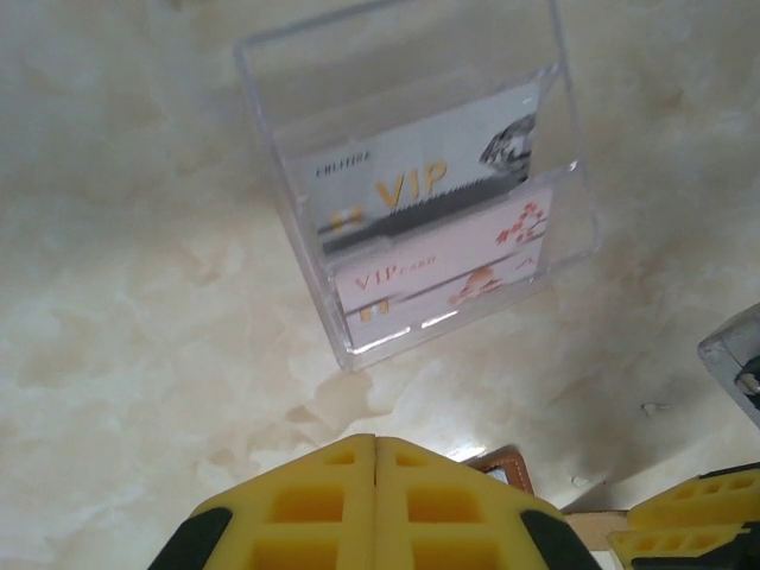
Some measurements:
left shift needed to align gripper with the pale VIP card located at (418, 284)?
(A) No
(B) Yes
(A)
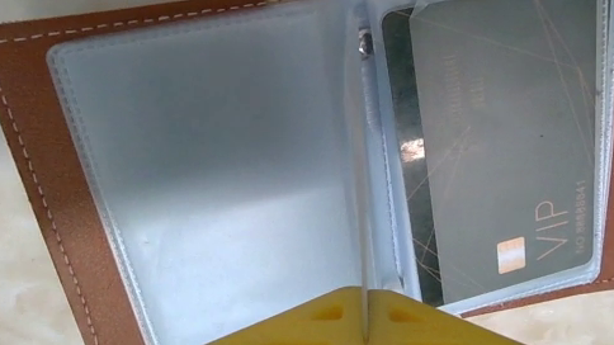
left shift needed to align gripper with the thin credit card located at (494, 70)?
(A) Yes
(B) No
(B)
